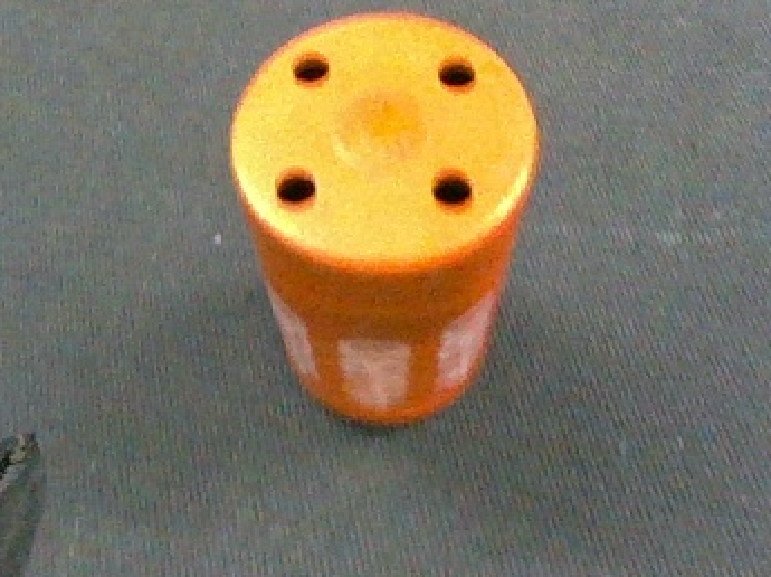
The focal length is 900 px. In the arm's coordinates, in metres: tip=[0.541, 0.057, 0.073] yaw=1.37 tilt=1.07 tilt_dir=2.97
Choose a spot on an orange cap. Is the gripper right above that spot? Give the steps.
Orange cap: pixel (385, 209)
Spot straight below the gripper: (402, 566)
Error right in the picture ≈ -0.002 m
Error up in the picture ≈ 0.031 m
Picture right, in the arm's axes = (cos(yaw), sin(yaw)) = (cos(1.37), sin(1.37)) = (0.199, 0.980)
Picture up, in the arm's axes = (-sin(yaw), cos(yaw)) = (-0.980, 0.199)
Move = error right · picture right + error up · picture up = -0.002 · (0.199, 0.980) + 0.031 · (-0.980, 0.199) = (-0.031, 0.004) m
New position = tip + move = (0.541, 0.057) + (-0.031, 0.004) = (0.510, 0.061) m
Distance to move = √((-0.031)² + 0.004²) = 0.031 m
Lined up (within 0.02 m)? 0.031 ≥ 0.02, so no
